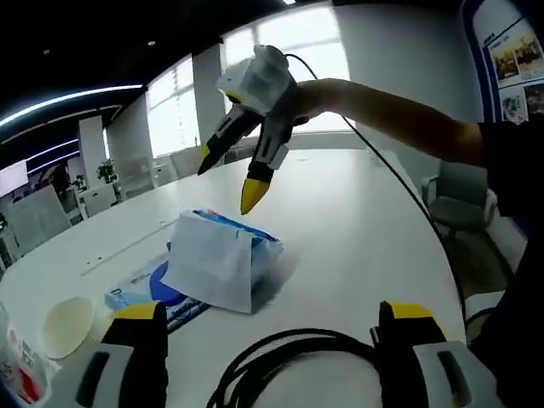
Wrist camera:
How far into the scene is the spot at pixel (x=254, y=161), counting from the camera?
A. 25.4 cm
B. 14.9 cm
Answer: A
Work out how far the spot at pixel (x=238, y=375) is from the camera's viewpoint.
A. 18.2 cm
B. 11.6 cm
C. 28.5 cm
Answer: B
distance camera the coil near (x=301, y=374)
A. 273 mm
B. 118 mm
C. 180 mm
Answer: B
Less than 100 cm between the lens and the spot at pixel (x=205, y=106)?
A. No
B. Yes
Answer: A
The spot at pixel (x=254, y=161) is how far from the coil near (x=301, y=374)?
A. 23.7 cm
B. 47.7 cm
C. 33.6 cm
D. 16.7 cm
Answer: A
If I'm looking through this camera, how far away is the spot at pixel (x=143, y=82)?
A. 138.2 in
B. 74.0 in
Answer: A
